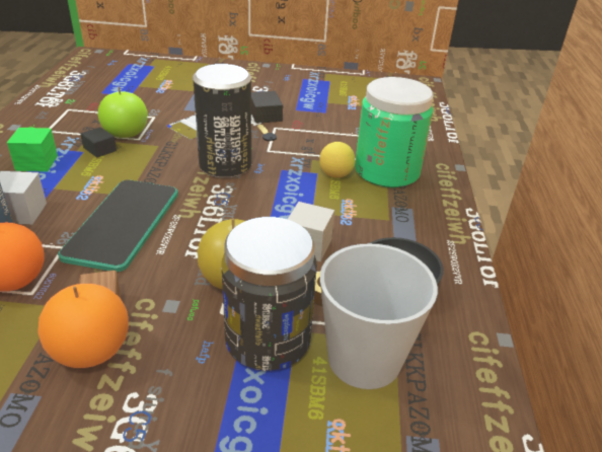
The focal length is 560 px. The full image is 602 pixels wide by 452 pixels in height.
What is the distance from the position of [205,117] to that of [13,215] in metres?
0.228

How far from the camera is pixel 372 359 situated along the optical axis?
0.417 metres

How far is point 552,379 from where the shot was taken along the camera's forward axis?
0.864 metres

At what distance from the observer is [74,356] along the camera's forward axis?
0.421 m

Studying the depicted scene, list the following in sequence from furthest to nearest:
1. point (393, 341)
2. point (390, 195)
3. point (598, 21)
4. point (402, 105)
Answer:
1. point (598, 21)
2. point (390, 195)
3. point (402, 105)
4. point (393, 341)

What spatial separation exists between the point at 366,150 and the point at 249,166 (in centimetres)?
14.6

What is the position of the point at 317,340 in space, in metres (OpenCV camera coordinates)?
(0.015, 0.099, 0.488)

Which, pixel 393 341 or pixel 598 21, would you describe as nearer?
pixel 393 341

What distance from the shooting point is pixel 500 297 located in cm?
54.2

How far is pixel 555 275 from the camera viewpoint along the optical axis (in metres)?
0.890

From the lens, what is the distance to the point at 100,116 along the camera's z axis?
729 mm

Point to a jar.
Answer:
(393, 132)

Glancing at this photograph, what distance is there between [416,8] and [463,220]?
49.5 cm

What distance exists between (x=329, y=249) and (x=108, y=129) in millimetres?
348

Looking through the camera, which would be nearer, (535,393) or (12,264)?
(12,264)

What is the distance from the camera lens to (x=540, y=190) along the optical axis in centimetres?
99.0

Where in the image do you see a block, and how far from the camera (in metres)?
[267,106], 0.801 metres

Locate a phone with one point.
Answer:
[119,226]

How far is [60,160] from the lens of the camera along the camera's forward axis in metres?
0.705

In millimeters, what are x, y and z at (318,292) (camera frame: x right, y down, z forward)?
(16, 61, 512)
